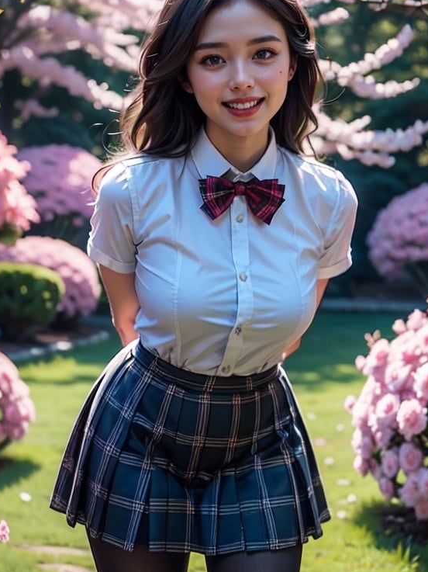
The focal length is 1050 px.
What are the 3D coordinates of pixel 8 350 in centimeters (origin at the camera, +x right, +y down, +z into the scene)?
(-179, 56, 917)

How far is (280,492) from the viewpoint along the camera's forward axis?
7.21 ft

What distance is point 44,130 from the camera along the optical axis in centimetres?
1478

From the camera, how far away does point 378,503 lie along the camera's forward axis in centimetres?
500

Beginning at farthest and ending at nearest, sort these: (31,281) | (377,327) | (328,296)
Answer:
(328,296) > (377,327) > (31,281)

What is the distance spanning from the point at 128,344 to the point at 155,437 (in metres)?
0.34

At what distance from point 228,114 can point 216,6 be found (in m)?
0.23

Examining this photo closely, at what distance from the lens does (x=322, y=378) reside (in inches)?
335

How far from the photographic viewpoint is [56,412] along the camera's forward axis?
6980 millimetres

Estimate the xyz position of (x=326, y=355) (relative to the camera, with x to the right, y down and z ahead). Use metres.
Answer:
(1.04, 0.63, 9.65)

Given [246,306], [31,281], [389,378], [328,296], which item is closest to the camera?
[246,306]

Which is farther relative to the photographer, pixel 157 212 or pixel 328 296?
pixel 328 296

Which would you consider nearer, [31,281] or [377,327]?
[31,281]

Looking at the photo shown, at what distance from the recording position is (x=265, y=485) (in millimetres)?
2192

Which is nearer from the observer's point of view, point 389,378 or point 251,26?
point 251,26

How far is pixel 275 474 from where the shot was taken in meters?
2.22

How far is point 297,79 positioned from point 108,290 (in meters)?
0.67

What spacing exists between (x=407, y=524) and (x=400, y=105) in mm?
10998

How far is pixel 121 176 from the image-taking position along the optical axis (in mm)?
2223

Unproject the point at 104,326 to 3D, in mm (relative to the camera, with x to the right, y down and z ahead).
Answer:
(-1205, 442, 11527)

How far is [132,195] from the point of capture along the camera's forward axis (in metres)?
2.21

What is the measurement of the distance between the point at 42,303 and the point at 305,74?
7.19 metres

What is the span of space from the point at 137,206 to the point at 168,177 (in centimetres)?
10
